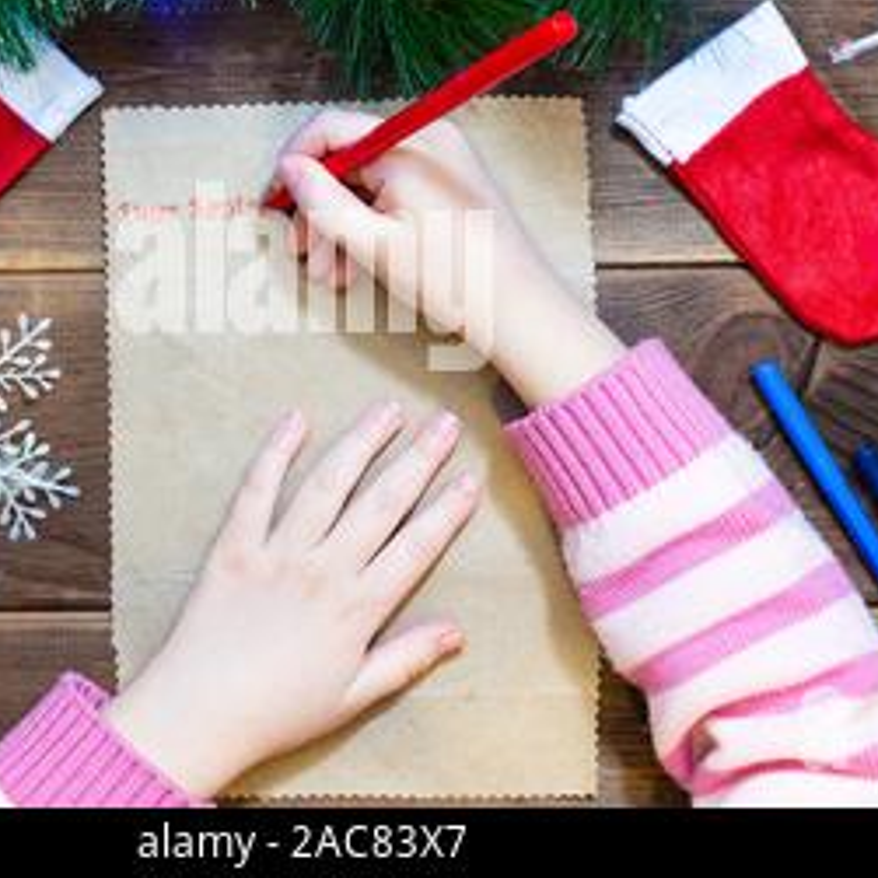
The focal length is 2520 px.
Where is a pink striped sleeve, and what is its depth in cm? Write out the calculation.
Location: (718, 599)
Opposite edges: (578, 393), (858, 802)
Apparent size = sqrt((858 - 578)^2 + (802 - 393)^2) = 496 px
True size: about 16.0 cm
Depth = focal length * true size / apparent size = 2520 * 16.0 / 496 = 81.3 cm
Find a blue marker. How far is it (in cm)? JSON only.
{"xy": [876, 554], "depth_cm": 84.5}
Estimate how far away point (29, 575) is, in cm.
86.8
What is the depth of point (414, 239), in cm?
83.8
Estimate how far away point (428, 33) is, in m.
0.823
